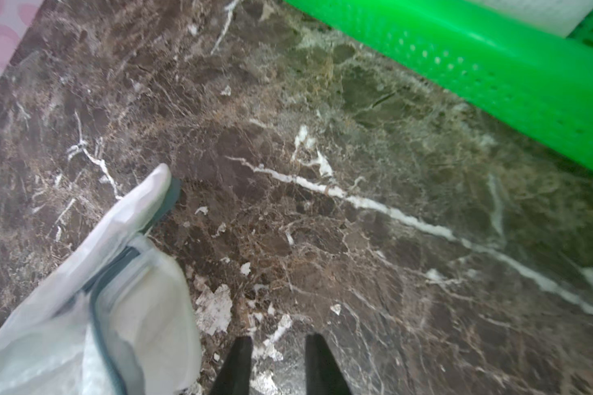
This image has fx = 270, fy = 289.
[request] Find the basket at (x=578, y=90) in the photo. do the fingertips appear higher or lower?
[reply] Lower.
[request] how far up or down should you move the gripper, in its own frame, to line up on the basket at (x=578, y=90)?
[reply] 7.8 cm up.
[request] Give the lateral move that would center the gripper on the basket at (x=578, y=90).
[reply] 8.7 cm right.
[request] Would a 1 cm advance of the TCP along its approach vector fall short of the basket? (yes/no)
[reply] Yes.
